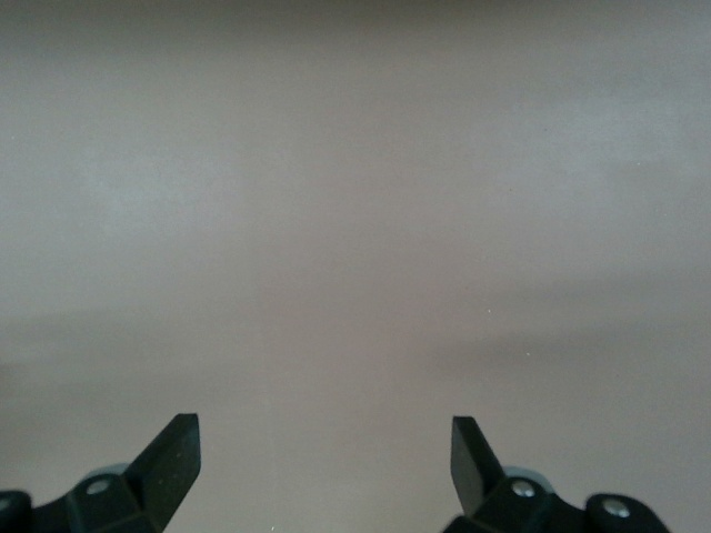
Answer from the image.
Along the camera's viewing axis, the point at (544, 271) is 22.0 inches out.
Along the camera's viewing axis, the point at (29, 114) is 20.9 inches out.
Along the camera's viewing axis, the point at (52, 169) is 21.2 inches out.
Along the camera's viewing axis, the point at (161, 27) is 20.4 inches out.
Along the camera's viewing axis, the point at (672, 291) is 22.2 inches out.
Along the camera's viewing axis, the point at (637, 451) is 23.2 inches out.
